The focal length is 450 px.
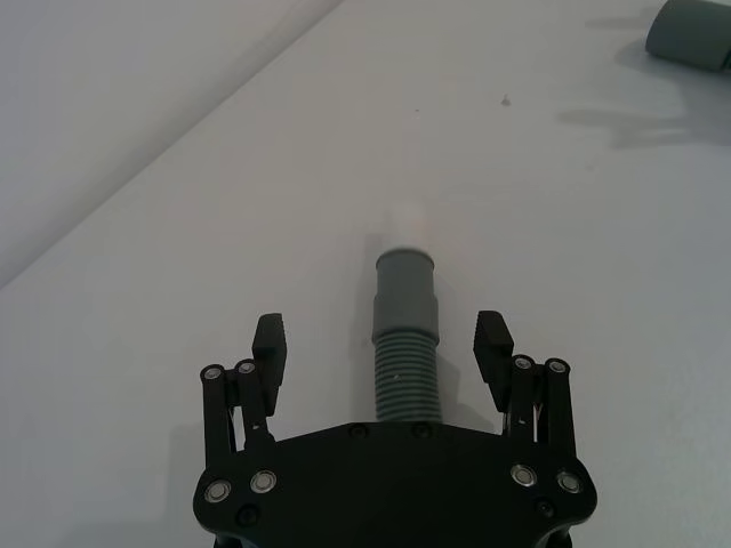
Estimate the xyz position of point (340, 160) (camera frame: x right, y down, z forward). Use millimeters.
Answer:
(-13, -64, 248)

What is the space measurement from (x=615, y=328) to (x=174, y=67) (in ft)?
1.011

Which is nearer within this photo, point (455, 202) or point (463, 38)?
point (455, 202)

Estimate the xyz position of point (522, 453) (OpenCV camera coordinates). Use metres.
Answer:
(0.036, 0.040, 0.101)

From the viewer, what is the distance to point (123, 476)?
169mm

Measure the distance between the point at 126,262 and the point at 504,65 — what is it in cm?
24.8

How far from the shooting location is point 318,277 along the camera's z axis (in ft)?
0.690

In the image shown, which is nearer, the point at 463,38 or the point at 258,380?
the point at 258,380

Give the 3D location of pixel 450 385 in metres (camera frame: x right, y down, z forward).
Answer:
(0.033, 0.042, 0.172)

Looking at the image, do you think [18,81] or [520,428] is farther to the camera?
[18,81]

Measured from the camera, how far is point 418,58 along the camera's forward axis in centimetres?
29.0

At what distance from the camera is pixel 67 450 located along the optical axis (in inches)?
6.92

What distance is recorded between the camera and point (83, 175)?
0.274 metres

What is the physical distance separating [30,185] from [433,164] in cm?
22.7

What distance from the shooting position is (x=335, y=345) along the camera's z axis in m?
0.190

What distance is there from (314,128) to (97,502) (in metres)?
0.210

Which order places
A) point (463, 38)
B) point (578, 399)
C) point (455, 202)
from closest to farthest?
point (578, 399) → point (455, 202) → point (463, 38)

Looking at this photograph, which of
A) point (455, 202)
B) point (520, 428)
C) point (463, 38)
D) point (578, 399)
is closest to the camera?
point (520, 428)

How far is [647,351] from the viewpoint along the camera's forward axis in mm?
171

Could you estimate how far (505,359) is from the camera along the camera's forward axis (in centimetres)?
14.5

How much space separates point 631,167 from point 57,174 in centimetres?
31.8

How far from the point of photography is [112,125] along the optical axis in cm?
28.2

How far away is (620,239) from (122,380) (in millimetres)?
227
